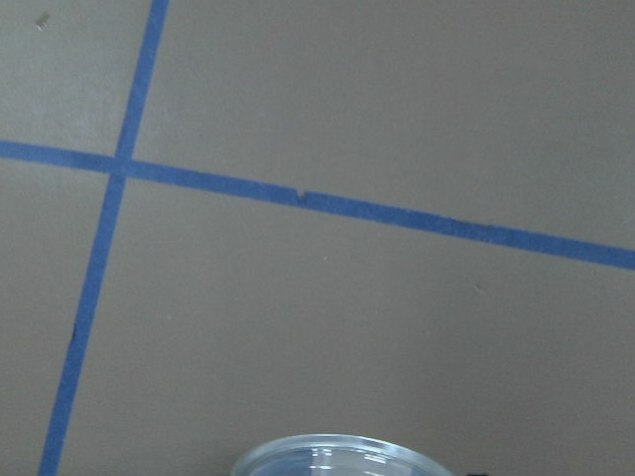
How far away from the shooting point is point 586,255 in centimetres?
26.0

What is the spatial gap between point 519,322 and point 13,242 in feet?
0.99

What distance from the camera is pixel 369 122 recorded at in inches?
11.14

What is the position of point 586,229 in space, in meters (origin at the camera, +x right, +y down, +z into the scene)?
(0.153, -0.005, 0.263)

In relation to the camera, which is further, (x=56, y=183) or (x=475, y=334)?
(x=56, y=183)

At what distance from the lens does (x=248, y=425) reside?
256 mm

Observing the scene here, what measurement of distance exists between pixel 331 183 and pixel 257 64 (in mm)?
92

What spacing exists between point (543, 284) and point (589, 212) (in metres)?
0.05

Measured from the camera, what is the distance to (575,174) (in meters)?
0.27

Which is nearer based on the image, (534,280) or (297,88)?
(534,280)

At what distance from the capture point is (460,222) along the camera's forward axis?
0.27 m

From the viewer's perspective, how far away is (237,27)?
11.77 inches

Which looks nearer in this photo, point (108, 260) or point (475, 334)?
point (475, 334)

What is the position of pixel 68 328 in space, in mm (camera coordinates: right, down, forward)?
(-146, 53, 271)

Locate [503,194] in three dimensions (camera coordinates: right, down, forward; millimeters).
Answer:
(108, -25, 269)

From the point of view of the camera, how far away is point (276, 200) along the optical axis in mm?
278

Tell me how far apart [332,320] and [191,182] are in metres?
0.12

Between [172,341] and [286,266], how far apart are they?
0.08 m

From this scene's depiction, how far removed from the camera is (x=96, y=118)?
29.3 cm

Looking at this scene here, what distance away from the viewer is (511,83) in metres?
0.28

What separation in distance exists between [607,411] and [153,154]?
297mm
